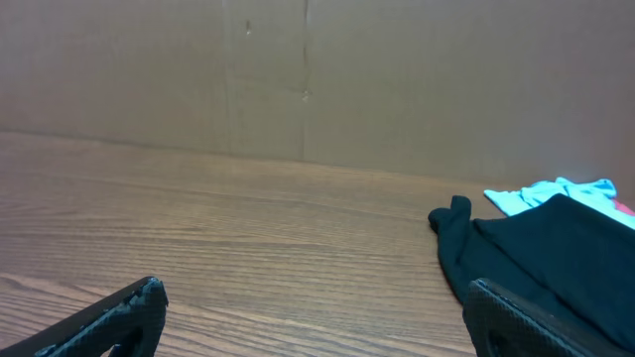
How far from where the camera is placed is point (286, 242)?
41.1 cm

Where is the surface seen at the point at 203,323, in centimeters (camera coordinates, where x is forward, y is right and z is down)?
(29.5, -10.2, 13.5)

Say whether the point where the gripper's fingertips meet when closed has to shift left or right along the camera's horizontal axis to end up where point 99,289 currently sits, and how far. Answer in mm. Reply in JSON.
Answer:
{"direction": "left", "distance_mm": 219}

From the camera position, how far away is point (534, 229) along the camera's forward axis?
438mm

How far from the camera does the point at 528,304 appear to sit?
0.073 meters

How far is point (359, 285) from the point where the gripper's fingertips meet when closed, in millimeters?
273

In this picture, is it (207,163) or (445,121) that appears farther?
(207,163)

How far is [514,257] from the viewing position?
392 millimetres

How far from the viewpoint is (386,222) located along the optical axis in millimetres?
462

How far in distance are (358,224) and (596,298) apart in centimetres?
26.9

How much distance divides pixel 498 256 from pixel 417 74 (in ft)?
1.024

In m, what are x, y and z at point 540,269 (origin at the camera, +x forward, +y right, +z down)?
(0.373, 0.264, 0.108)

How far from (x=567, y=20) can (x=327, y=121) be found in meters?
0.397

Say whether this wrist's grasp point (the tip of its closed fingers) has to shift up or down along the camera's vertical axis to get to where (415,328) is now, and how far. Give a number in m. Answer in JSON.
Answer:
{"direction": "down", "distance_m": 0.108}

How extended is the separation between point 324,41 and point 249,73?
147 mm

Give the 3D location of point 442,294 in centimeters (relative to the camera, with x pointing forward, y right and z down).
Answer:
(34.3, 13.7, 12.5)

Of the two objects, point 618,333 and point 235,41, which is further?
point 235,41

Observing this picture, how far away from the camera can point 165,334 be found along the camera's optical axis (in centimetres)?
28.4

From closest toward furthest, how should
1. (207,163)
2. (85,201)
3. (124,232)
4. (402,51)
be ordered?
(124,232), (85,201), (402,51), (207,163)

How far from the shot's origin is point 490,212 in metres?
0.502

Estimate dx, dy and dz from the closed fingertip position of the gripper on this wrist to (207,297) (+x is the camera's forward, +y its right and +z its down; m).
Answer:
(0.230, -0.108, 0.086)

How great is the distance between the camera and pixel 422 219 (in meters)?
0.475

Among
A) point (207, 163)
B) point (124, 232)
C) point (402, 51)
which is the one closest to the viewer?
point (124, 232)

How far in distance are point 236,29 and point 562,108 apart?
0.564 m

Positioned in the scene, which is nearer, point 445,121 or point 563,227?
point 563,227

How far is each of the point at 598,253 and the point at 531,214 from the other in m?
0.091

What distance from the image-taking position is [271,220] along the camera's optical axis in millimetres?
454
